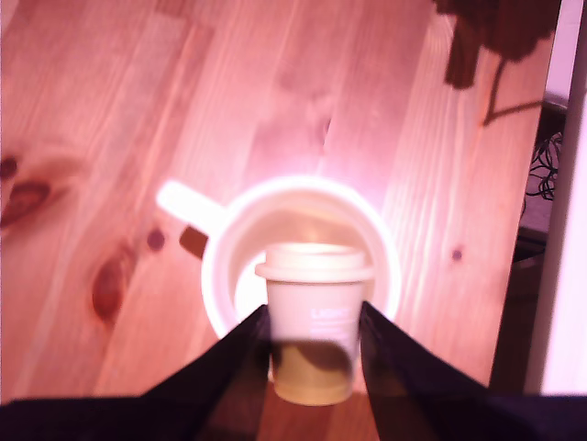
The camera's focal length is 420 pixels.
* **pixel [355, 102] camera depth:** 29 centimetres
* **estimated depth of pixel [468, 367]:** 25 centimetres
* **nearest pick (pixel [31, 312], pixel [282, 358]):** Pixel [282, 358]
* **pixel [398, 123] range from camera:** 28 centimetres
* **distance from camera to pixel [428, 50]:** 29 centimetres
